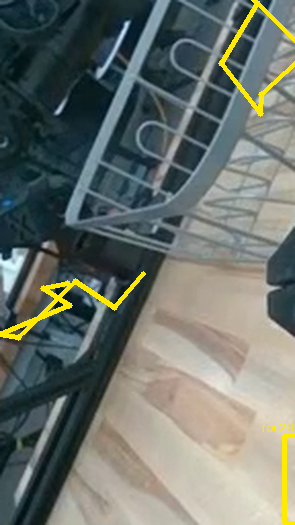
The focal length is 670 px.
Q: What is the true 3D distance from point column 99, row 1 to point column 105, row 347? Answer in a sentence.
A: The distance separating point column 99, row 1 and point column 105, row 347 is roughly 358mm.
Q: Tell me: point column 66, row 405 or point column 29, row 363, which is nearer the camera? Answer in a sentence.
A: Point column 66, row 405 and point column 29, row 363 differ in depth, and the closer of them is point column 66, row 405.
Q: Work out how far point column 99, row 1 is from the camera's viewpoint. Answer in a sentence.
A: Point column 99, row 1 is at a depth of 684mm.
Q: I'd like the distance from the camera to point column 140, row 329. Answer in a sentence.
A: Measured from the camera, point column 140, row 329 is 734mm away.
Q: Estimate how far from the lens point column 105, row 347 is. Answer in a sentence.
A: Point column 105, row 347 appears at a camera distance of 756mm.
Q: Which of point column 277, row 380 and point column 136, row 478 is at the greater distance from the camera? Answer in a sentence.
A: In this photo, of point column 277, row 380 and point column 136, row 478, the more distant one is point column 136, row 478.
